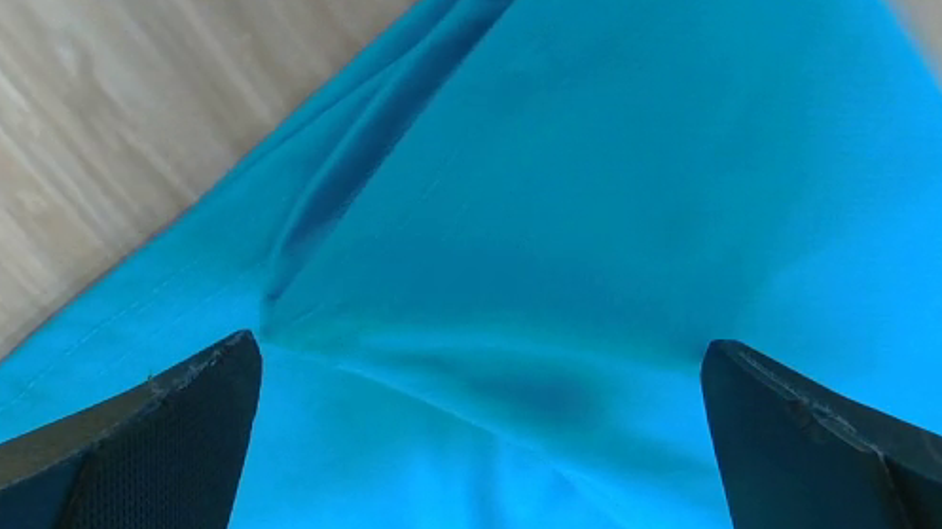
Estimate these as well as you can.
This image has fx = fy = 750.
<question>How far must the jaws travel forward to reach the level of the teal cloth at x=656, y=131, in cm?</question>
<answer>Roughly 4.4 cm.</answer>
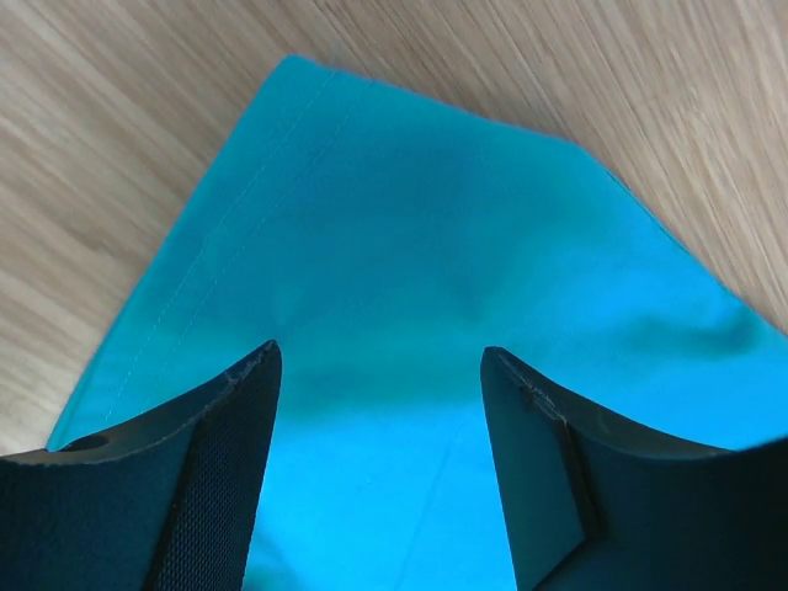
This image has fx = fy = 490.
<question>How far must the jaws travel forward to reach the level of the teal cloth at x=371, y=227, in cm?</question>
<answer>Roughly 2.5 cm.</answer>
